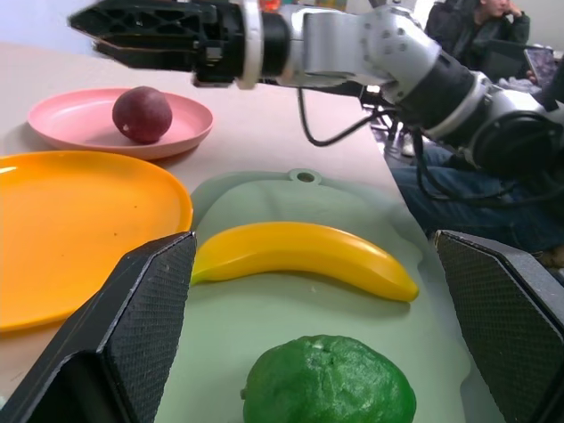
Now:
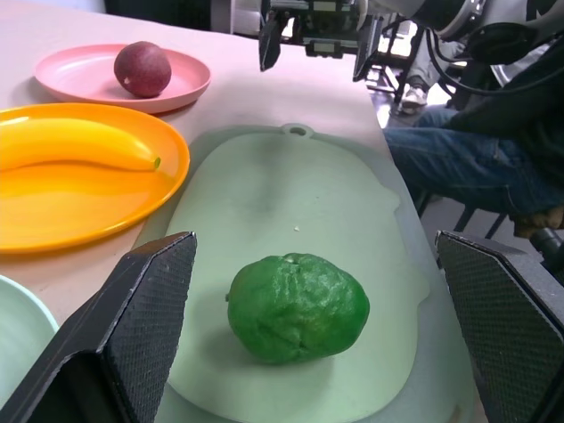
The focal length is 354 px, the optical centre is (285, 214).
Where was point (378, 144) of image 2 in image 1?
[390, 191]
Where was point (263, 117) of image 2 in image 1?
[268, 163]
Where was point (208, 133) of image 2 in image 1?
[211, 180]
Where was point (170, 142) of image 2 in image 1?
[171, 191]
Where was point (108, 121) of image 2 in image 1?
[104, 169]
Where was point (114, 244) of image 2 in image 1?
hidden
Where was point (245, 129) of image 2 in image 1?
[250, 175]
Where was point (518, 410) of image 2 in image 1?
on the gripper
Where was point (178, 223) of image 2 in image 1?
hidden
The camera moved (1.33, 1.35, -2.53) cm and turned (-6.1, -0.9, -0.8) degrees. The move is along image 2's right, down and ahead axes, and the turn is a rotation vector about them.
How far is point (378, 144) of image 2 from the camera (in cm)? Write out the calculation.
In image 1: (390, 191)
Lens distortion: small
Corrected for the turn = (390, 191) rotated by (6.1, 0.9, 0.8) degrees = (398, 154)
Disparity in x = 398 - 378 = 20 px
Pixels from centre = 398 - 285 = 113 px
Depth = (focal length * move right - pixels from centre * move ahead) / disparity = (354 * 1.33 - 113 * (-2.53)) / 20 = (470.82 - (-285.89)) / 20 = 756.71 / 20 = 37.8 cm
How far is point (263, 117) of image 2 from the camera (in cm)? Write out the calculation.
In image 1: (268, 163)
Lens distortion: small
Corrected for the turn = (268, 163) rotated by (6.1, 0.9, 0.8) degrees = (274, 124)
Disparity in x = 274 - 263 = 11 px
Pixels from centre = 274 - 285 = -11 px
Depth = (focal length * move right - pixels from centre * move ahead) / disparity = (354 * 1.33 - (-11) * (-2.53)) / 11 = (470.82 - 27.83) / 11 = 442.99 / 11 = 40.3 cm
